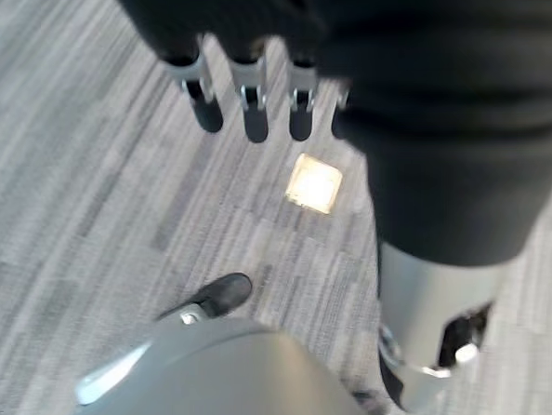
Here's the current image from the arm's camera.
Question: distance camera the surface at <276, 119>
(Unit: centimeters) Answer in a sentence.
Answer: In camera coordinates, the surface at <276, 119> has a depth of 68.6 centimeters.

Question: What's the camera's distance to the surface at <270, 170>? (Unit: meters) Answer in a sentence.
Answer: Looking through the camera, the surface at <270, 170> is about 0.651 meters away.

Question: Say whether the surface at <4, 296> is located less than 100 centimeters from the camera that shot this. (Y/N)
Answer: Y

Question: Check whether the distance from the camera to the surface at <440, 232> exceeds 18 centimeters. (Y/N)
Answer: N

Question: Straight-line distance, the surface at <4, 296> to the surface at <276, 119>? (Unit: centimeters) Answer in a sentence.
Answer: Measured point to point, the surface at <4, 296> and the surface at <276, 119> are 61.3 centimeters apart.

